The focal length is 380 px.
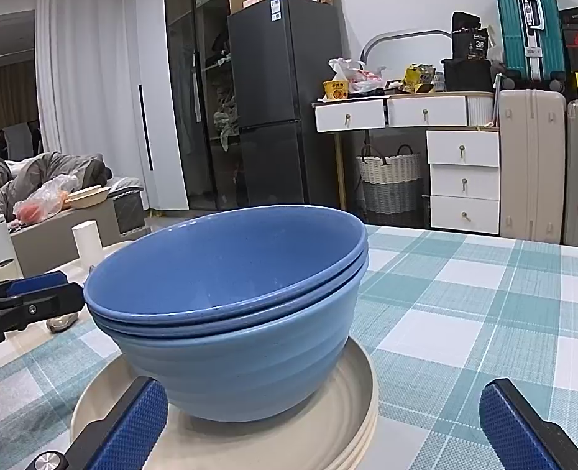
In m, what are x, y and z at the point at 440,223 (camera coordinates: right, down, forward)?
(0.814, -0.073, 1.944)

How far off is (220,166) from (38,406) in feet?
9.559

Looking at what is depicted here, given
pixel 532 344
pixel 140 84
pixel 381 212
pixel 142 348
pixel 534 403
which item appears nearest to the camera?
pixel 142 348

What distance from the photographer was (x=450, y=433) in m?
0.215

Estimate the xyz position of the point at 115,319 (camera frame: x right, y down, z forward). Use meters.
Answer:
(-0.085, 0.039, 0.168)

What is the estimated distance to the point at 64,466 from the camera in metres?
0.062

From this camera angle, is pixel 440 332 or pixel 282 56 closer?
pixel 440 332

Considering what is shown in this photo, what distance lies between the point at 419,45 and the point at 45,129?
3306 mm

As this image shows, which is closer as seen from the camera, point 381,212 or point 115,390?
point 115,390

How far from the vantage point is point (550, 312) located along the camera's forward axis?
1.088 feet

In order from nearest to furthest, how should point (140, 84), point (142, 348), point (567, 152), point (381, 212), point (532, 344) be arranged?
point (142, 348) < point (532, 344) < point (567, 152) < point (381, 212) < point (140, 84)

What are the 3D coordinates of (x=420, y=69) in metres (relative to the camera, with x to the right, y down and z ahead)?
(0.683, -0.907, 1.830)

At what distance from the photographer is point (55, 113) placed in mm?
3084

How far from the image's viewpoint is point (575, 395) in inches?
8.37

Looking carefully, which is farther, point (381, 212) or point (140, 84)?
point (140, 84)

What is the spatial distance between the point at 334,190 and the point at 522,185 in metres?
1.228

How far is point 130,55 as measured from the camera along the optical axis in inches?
136.86

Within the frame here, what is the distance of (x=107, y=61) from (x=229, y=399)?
13.682 feet

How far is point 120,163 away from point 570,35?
391.9 centimetres

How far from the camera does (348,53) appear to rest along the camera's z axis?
2497 mm

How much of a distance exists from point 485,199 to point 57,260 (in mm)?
1938

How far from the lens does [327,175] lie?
96.45 inches

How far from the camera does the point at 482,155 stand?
166.2cm
